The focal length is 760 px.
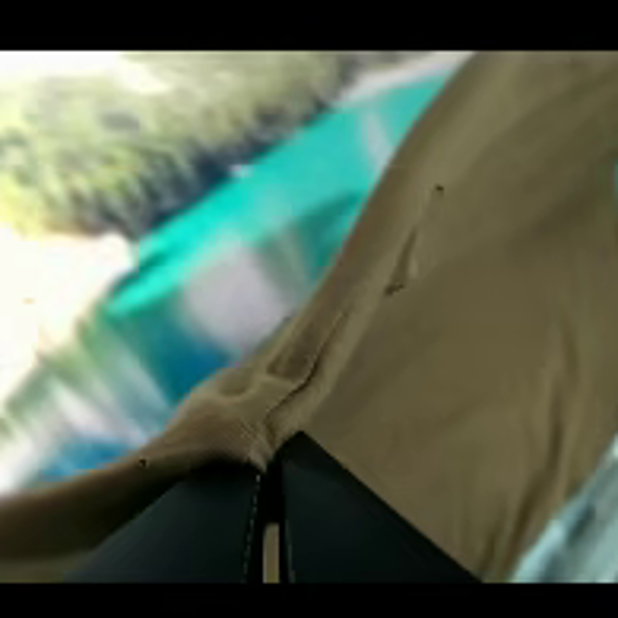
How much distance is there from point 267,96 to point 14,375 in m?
0.224

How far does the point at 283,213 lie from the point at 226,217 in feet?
0.143

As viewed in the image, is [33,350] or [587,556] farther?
[587,556]

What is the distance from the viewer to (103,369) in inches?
15.78

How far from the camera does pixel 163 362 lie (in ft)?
1.396

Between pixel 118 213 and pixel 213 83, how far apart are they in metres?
0.099

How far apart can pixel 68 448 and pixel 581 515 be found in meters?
0.495

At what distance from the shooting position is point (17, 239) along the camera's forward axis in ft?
1.206

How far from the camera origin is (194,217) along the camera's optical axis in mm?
435

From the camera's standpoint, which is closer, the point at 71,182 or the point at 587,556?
the point at 71,182

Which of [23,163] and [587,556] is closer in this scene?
[23,163]

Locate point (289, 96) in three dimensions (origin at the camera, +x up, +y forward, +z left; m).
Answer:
(0.132, 0.476, 0.012)

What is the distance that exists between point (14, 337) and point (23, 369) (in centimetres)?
1.7

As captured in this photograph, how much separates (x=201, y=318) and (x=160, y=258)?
44mm

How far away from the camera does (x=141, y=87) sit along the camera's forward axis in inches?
16.17

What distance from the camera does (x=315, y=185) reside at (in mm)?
494

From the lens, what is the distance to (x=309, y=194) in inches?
19.31

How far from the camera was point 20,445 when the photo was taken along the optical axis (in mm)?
372

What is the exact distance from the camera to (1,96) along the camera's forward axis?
1.179 ft

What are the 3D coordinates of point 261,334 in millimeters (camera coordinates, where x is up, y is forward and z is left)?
(-16, 472, 30)

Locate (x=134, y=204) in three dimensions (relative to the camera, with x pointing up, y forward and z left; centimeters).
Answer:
(5.7, 40.9, 9.4)
